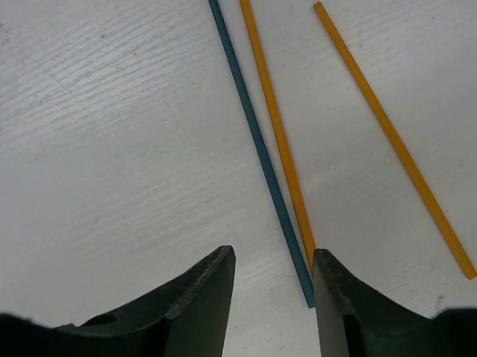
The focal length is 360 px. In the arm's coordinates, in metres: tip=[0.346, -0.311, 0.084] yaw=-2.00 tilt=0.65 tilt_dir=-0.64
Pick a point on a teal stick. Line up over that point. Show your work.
Teal stick: pixel (263, 164)
Spot straight below the gripper: (260, 220)
Gap right in the picture ≈ 0.002 m
Gap up in the picture ≈ 0.033 m
Picture right, in the arm's axes = (cos(yaw), sin(yaw)) = (cos(-2.00), sin(-2.00)) = (-0.416, -0.909)
Picture up, in the arm's axes = (-sin(yaw), cos(yaw)) = (0.909, -0.416)
Move = gap right × picture right + gap up × picture up = 0.002 × (-0.416, -0.909) + 0.033 × (0.909, -0.416) = (0.029, -0.016) m
Goal = tip + move = (0.346, -0.311) + (0.029, -0.016) = (0.375, -0.327) m
Length of the move = √(0.029² + (-0.016)²) = 0.033 m
Lined up before the move (within 0.02 m)? 0.033 ≥ 0.02, so no
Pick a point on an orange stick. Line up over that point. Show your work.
Orange stick: pixel (276, 127)
Spot straight below the gripper: (260, 220)
Gap right in the picture ≈ 0.009 m
Gap up in the picture ≈ 0.052 m
Picture right, in the arm's axes = (cos(yaw), sin(yaw)) = (cos(-2.00), sin(-2.00)) = (-0.416, -0.909)
Picture up, in the arm's axes = (-sin(yaw), cos(yaw)) = (0.909, -0.416)
Move = gap right × picture right + gap up × picture up = 0.009 × (-0.416, -0.909) + 0.052 × (0.909, -0.416) = (0.044, -0.030) m
Goal = tip + move = (0.346, -0.311) + (0.044, -0.030) = (0.390, -0.341) m
Length of the move = √(0.044² + (-0.030)²) = 0.053 m
Lined up before the move (within 0.02 m)? 0.053 ≥ 0.02, so no
